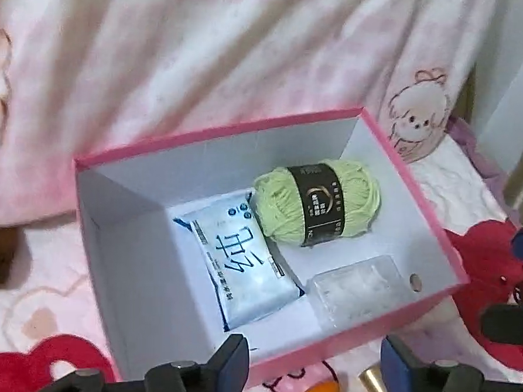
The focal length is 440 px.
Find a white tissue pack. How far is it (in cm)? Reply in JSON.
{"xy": [241, 268], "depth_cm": 41.5}
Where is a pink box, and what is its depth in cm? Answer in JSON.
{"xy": [434, 239], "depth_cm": 37.8}
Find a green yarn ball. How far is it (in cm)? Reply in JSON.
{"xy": [317, 203], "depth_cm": 40.6}
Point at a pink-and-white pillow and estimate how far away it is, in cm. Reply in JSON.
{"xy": [165, 10], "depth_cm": 31.7}
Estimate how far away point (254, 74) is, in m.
0.39
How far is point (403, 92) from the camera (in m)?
0.46
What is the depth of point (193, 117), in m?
0.39
